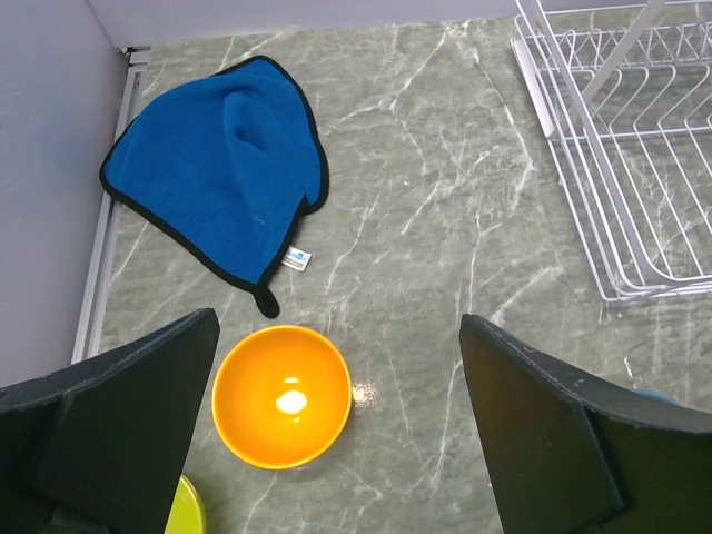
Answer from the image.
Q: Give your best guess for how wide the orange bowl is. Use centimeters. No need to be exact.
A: 11
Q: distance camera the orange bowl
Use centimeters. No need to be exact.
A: 39
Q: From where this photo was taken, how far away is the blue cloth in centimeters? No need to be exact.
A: 50
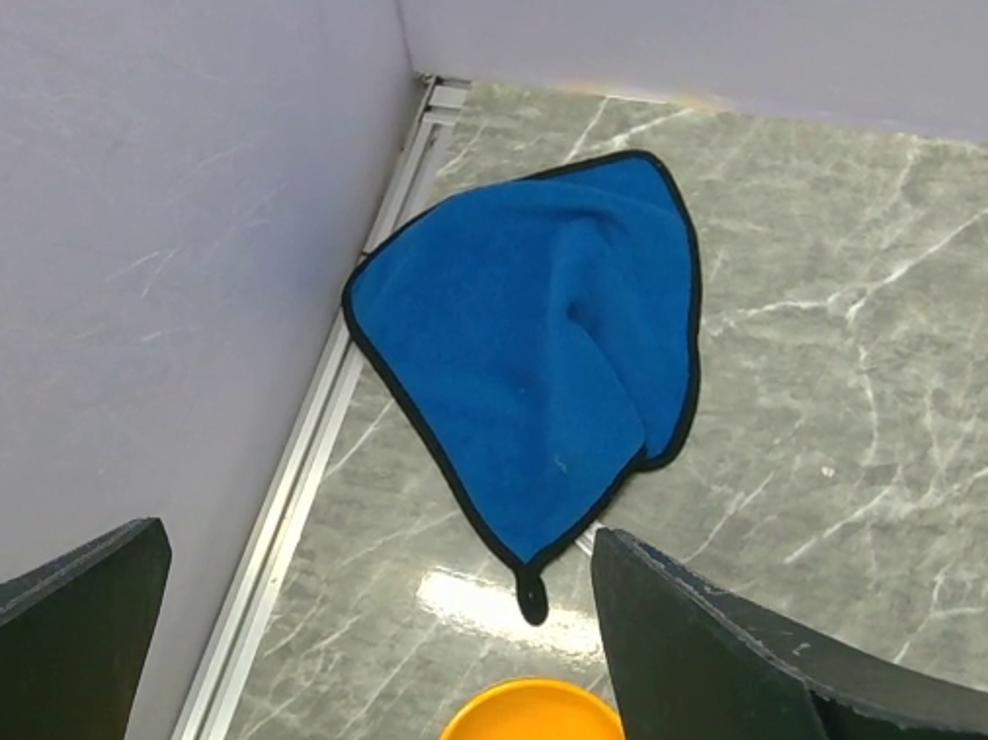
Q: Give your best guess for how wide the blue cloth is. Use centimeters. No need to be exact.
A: 22
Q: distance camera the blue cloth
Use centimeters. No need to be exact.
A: 55
